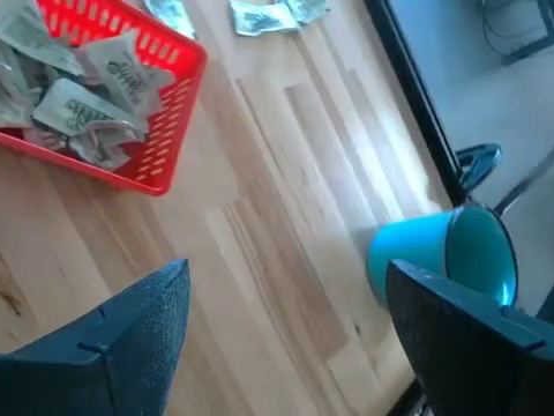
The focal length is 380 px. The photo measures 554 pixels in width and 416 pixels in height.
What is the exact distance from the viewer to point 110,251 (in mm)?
257

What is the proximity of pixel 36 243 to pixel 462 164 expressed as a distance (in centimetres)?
49.5

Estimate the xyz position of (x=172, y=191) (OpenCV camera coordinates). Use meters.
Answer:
(-0.082, -0.013, 0.290)

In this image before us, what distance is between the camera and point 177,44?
0.256m

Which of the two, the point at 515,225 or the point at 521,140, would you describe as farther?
the point at 521,140

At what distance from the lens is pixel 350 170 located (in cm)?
40.6

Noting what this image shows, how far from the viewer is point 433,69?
2099 millimetres

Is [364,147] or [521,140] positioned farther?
[521,140]

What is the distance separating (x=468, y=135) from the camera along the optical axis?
220.2 centimetres

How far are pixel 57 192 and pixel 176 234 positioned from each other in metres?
0.087

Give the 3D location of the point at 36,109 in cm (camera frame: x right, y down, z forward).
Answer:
(-14.2, -5.8, 21.4)

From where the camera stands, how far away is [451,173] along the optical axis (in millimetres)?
482

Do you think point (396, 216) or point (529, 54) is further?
point (529, 54)

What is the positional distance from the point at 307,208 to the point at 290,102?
107 mm

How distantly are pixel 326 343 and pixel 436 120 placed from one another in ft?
1.010

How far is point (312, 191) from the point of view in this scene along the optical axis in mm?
371

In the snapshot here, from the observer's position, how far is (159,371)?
0.081 m

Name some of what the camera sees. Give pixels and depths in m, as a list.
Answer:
- worktop (263,173): 0.342 m
